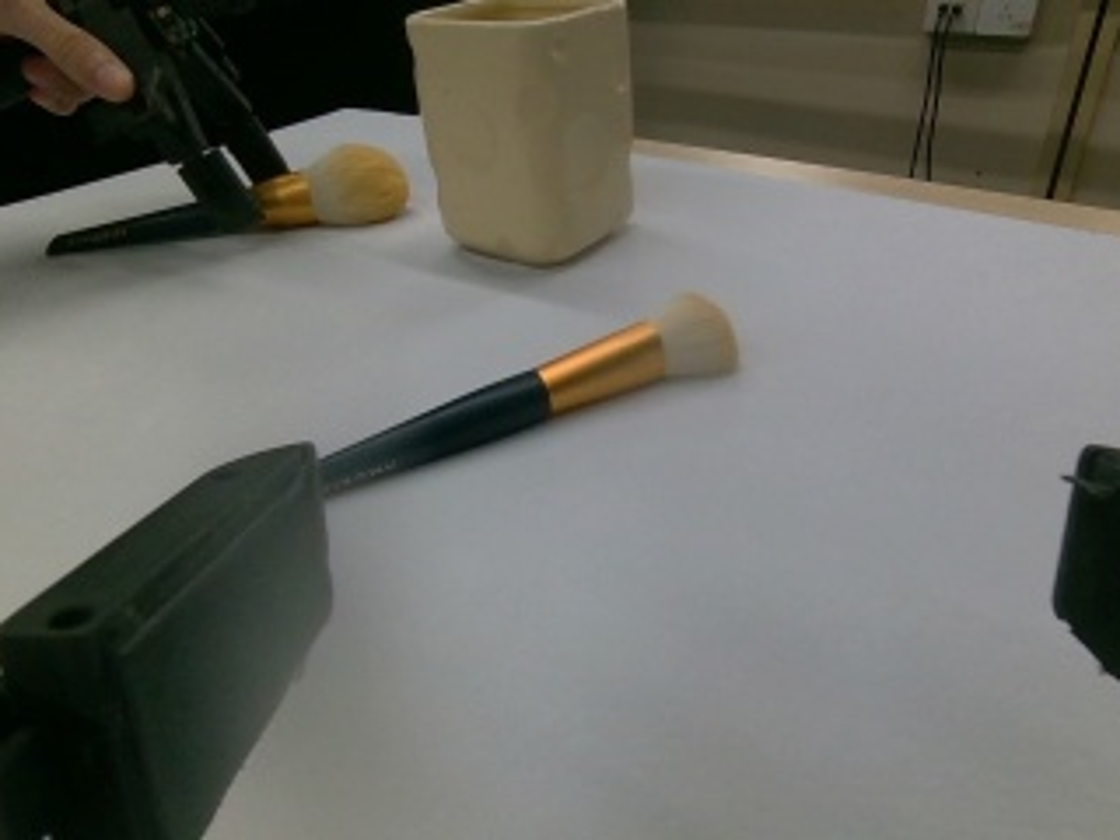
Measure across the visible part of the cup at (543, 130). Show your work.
Real size ≈ 9.5 cm
Endpoints: (428, 138), (631, 124)
Apparent size = √((631 − 428)² + (138 − 124)²) = 203 px
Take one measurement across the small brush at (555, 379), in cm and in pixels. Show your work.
Real size ≈ 13.0 cm
Endpoints: (367, 438), (729, 326)
Apparent size = √((729 − 367)² + (438 − 326)²) = 379 px
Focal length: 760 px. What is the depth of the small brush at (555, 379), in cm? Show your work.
Distance = focal length × real size ÷ apparent size = 760 × 13.0 ÷ 379 = 26.1 cm
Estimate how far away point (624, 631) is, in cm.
19.1
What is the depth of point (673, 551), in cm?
21.2
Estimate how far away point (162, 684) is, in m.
0.061
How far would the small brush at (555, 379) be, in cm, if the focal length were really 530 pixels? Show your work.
Distance = focal length × real size ÷ apparent size = 530 × 13.0 ÷ 379 = 18.2 cm
